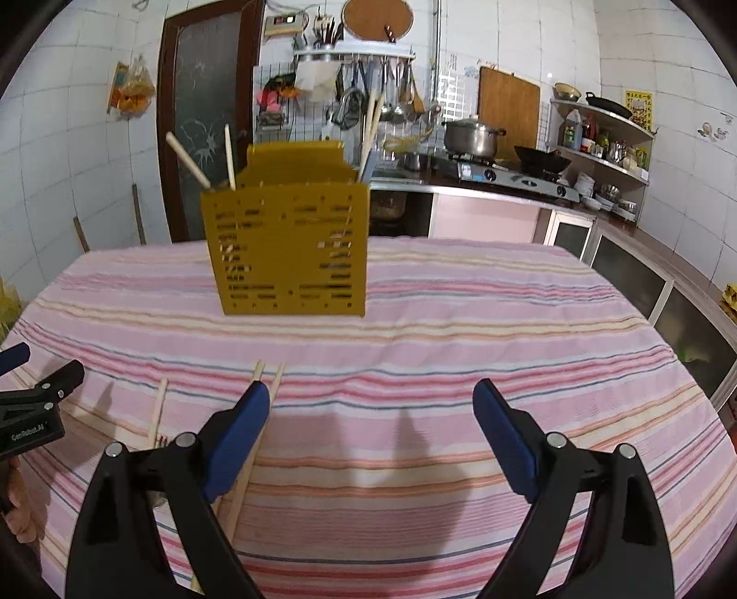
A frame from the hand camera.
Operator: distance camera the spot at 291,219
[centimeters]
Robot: 22.8
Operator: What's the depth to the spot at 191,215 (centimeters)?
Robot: 144.5
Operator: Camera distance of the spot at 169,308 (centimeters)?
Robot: 26.9
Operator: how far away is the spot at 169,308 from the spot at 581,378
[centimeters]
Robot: 43.9
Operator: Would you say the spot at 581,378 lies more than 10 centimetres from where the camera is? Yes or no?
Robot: yes
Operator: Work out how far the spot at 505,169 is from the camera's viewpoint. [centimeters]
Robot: 105.8
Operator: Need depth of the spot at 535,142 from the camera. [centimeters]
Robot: 134.0
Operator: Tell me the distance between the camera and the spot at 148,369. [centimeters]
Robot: 19.5
